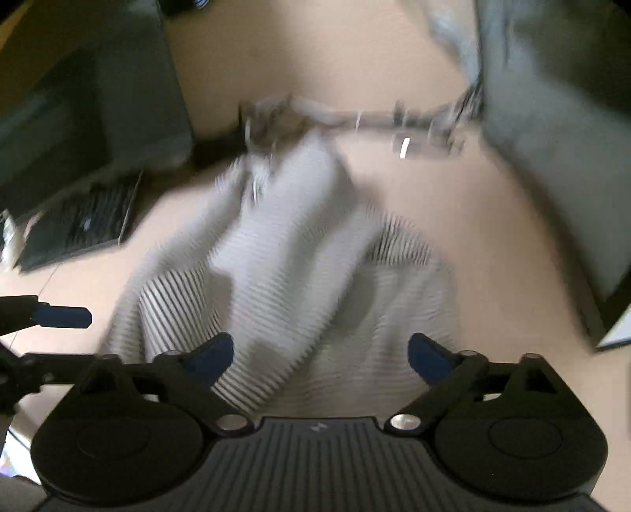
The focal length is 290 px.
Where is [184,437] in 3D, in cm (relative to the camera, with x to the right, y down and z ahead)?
(-2.8, 3.4, 4.8)

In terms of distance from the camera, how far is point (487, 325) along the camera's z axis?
17.5 centimetres

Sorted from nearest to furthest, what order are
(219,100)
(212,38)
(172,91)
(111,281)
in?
(172,91), (111,281), (212,38), (219,100)

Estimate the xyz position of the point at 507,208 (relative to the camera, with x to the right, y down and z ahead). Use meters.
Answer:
(0.187, -0.062, 0.249)

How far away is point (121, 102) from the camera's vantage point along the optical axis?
257 mm

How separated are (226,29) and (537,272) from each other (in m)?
0.536

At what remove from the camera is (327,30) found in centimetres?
33.6

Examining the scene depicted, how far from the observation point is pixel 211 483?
38 mm

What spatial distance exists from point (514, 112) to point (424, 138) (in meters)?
0.142

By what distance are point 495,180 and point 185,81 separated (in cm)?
52.7

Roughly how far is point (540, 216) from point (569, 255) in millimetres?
56

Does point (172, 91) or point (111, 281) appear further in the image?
point (111, 281)

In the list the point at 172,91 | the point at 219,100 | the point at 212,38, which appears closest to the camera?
the point at 172,91

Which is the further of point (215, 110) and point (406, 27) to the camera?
point (215, 110)

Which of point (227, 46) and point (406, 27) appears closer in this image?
point (406, 27)

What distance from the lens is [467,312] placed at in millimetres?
186

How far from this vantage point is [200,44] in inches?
14.38

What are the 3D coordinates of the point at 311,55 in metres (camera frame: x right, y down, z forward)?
(-0.015, -0.332, 0.371)

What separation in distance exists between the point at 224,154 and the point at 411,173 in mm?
308

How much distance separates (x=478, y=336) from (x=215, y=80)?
534 millimetres

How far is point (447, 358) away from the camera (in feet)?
0.312

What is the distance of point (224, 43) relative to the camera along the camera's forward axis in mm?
365

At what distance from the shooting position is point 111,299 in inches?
10.87
